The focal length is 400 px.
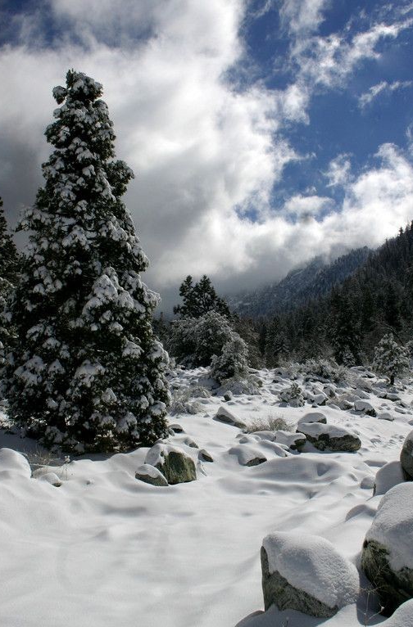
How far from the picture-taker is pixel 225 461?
8.36 m

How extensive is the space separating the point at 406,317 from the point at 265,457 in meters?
72.6

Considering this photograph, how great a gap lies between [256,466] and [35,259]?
21.4 feet

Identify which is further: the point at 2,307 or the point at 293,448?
the point at 2,307

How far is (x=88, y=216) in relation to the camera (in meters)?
9.07

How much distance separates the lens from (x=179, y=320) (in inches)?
1087

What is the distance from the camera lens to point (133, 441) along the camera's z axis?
347 inches

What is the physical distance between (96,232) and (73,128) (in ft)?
8.99

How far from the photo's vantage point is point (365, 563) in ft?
10.2

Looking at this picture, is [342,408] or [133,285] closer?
[133,285]

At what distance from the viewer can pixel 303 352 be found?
5246cm

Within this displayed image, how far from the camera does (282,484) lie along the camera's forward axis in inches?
277

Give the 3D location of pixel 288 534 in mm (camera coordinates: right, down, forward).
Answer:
(625, 1666, 3100)

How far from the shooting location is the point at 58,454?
825 centimetres

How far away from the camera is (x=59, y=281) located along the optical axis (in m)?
8.87

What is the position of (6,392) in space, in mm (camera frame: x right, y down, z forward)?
(-4529, 1773, 9266)

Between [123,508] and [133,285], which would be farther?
[133,285]

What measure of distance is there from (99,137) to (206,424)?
811cm

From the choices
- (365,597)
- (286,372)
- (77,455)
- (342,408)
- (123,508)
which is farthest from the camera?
(286,372)

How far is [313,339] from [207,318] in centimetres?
4910

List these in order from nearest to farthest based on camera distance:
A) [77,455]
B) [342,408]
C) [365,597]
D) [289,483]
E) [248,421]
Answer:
[365,597] < [289,483] < [77,455] < [248,421] < [342,408]

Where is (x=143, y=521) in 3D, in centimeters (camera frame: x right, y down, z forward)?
(-79, 262, 522)

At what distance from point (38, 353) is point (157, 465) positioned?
3.85 m
